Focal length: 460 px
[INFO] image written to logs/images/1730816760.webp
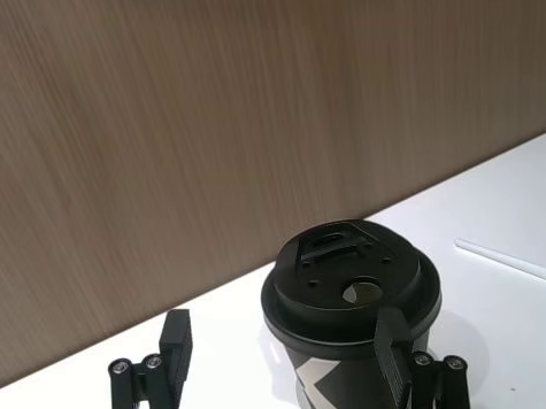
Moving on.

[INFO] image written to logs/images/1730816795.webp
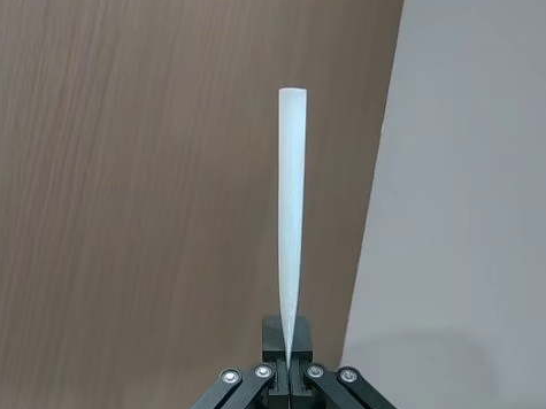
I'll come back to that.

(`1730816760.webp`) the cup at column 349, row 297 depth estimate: 20 centimeters.
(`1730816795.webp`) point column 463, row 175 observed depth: 57 centimeters.
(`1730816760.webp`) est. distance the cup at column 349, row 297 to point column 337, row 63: 22 centimeters.
